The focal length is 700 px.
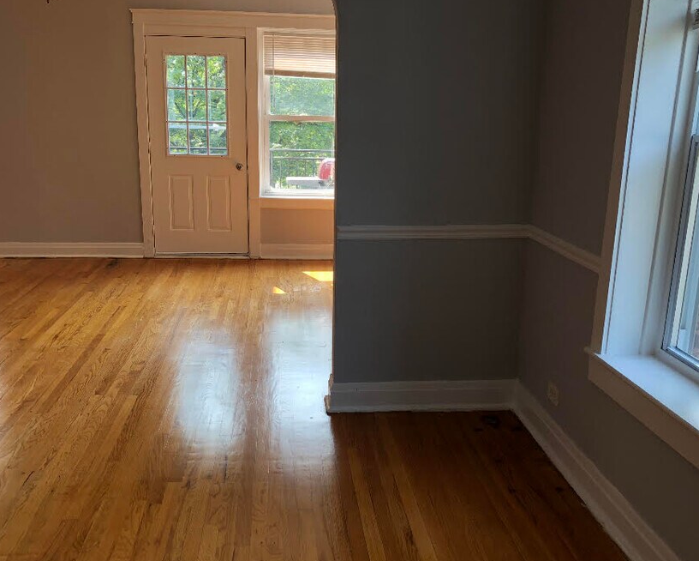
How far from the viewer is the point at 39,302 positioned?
5291mm

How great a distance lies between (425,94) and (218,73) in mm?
3960

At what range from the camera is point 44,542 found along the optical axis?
2.33m

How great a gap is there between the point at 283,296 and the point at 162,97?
7.89 ft

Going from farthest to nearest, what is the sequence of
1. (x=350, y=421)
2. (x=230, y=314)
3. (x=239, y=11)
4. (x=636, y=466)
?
(x=239, y=11), (x=230, y=314), (x=350, y=421), (x=636, y=466)

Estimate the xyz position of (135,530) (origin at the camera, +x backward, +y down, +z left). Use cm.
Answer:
(-241, 88, 75)

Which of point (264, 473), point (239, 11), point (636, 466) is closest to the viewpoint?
point (636, 466)

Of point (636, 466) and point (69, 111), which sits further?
point (69, 111)

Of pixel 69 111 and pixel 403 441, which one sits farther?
pixel 69 111

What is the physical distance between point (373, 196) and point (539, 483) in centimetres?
144

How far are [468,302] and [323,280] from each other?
9.64 feet

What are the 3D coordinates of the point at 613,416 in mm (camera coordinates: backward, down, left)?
(-2489, 485, -942)

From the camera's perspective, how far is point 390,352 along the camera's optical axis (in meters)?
3.42

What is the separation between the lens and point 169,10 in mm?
6410

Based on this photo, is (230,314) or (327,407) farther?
(230,314)

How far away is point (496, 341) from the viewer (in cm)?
348

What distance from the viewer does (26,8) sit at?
628cm

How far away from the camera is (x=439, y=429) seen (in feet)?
10.8

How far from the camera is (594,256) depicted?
8.56 ft

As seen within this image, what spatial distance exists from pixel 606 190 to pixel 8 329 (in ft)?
12.8

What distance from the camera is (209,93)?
6.65m

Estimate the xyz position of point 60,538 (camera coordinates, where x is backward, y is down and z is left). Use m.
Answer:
(-2.35, 0.89, 1.00)

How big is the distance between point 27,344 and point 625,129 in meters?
3.67
